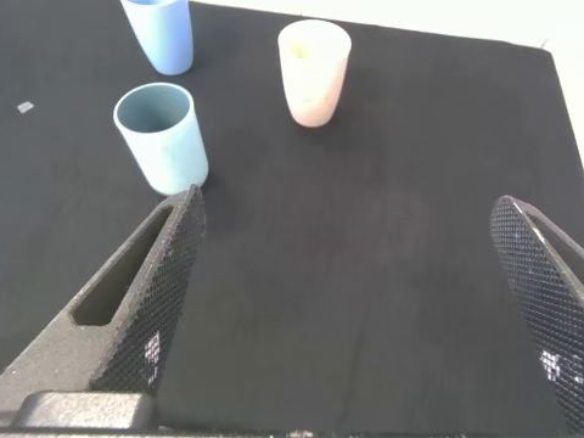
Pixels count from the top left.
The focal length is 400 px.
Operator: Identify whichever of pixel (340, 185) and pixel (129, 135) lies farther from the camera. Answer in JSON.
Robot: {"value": "pixel (340, 185)"}
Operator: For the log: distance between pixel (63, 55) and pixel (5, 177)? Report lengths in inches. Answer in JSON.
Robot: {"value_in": 9.1}
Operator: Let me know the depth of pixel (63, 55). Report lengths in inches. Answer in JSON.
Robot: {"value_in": 23.4}
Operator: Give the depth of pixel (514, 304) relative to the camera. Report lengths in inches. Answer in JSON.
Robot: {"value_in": 14.2}
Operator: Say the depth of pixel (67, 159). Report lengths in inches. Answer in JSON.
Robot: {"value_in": 18.7}
